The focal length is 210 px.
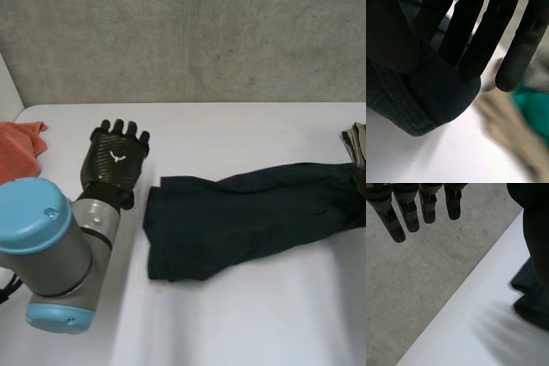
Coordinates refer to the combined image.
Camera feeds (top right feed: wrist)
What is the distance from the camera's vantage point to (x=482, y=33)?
125 mm

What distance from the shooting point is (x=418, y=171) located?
0.597 ft

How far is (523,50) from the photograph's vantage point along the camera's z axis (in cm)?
12.0

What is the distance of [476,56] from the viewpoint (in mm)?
125
